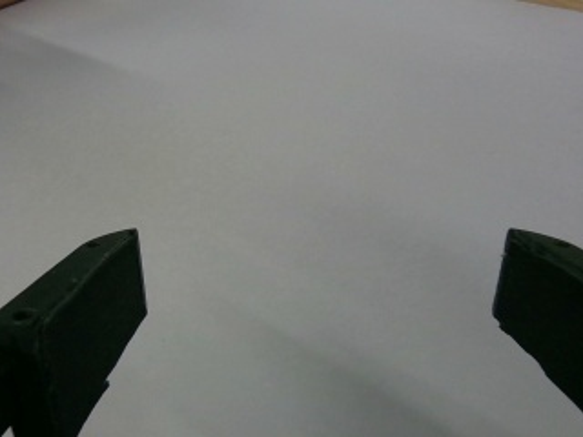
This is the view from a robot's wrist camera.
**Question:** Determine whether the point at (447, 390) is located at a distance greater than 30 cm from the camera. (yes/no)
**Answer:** No

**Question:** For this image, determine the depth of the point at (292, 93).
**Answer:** 24.7 cm

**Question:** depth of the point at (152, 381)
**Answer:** 12.9 cm

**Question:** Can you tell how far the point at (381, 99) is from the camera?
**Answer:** 24.3 cm

